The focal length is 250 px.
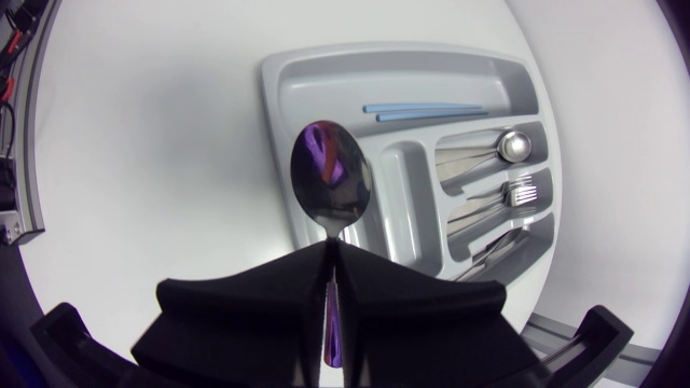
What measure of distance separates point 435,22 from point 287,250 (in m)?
0.34

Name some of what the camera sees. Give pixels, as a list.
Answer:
- steel spoon [331,176]

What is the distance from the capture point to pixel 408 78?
244 mm

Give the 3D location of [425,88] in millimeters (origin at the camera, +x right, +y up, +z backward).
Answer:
(102, 105, -250)

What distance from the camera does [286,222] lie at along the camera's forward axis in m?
0.21

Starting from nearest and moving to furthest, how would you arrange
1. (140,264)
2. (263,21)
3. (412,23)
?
(140,264) → (263,21) → (412,23)

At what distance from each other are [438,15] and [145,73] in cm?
37.1

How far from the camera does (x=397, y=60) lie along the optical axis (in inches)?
8.33

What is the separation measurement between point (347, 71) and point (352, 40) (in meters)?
0.05

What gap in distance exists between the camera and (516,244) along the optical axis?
0.29 meters

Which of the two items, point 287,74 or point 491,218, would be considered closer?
point 287,74

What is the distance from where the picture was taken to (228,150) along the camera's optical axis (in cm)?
19.4

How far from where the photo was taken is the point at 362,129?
22.6cm

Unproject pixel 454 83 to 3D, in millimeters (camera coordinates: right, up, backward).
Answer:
(150, 123, -265)

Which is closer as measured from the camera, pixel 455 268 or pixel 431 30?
pixel 455 268

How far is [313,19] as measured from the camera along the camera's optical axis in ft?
0.71

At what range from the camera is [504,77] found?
27.8cm

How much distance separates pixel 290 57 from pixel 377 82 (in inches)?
3.84
